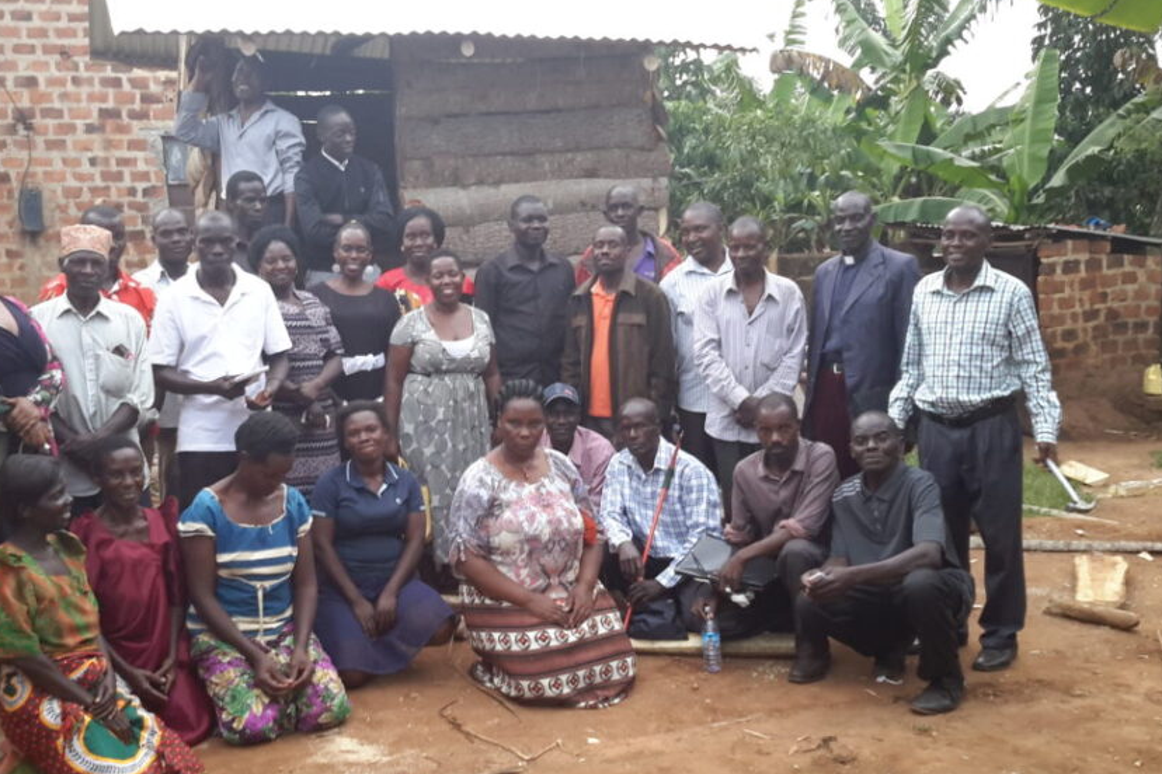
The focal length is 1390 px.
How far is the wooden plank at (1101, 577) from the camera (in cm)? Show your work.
Edge pixels: (1073, 580), (1126, 580)
True span: about 27.5 cm
Span in the image = 1126 - 1073 = 53 px
Distance = focal length * true span / span in the image = 1390 * 27.5 / 53 = 721.2 cm
